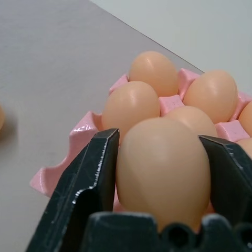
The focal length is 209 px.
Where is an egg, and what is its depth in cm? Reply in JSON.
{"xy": [163, 171], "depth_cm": 7.2}
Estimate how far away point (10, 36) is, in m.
0.226
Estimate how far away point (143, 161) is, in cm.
7.4
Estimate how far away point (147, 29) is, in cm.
28.4
